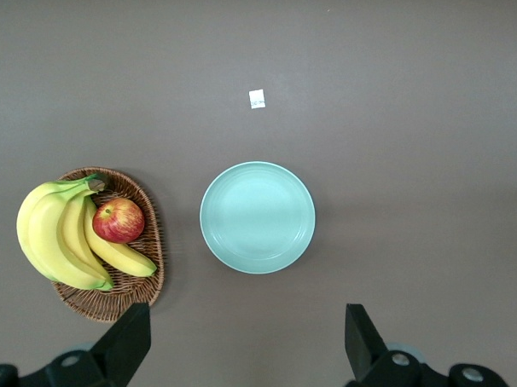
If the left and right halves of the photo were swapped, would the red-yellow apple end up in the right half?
yes
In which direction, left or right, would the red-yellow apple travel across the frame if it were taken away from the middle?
left
